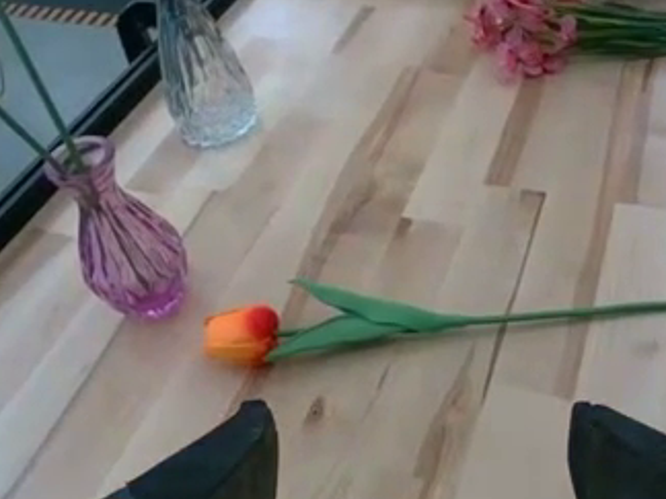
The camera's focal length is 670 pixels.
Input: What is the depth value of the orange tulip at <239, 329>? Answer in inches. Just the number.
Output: 14.5
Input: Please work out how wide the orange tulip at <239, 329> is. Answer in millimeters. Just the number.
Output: 41
